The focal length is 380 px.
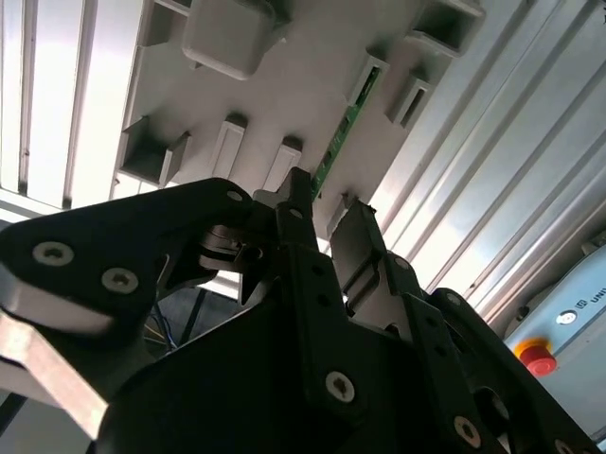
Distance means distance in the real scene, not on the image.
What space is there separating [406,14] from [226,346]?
0.262 metres

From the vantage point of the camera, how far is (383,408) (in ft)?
0.237

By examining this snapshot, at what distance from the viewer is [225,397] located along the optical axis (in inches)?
2.46

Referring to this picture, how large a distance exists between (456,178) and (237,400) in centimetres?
30.3

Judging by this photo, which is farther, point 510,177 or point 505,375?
point 510,177

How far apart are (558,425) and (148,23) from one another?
0.270m

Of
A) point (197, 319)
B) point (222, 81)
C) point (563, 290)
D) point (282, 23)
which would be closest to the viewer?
point (282, 23)

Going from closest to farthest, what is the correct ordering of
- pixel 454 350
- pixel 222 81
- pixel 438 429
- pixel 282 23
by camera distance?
1. pixel 438 429
2. pixel 454 350
3. pixel 282 23
4. pixel 222 81

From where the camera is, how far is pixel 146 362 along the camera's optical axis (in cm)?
6.9

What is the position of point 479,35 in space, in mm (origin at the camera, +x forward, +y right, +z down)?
(263, 126, -134)

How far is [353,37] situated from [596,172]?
0.769ft

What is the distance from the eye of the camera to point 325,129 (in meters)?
0.296

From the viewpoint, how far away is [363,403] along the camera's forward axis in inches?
2.56

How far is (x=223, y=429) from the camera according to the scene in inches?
2.27

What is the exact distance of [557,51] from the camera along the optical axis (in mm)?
266

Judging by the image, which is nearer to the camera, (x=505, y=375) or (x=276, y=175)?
(x=505, y=375)

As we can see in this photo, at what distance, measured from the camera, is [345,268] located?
138 millimetres

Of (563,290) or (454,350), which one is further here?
(563,290)

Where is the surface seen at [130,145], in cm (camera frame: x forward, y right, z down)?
(27.6, -12.7, -5.8)

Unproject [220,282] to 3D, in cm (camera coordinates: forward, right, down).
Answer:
(38.8, -8.4, 6.0)

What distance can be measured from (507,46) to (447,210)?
0.136 m

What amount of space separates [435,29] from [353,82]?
0.064m

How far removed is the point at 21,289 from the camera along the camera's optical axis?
62mm
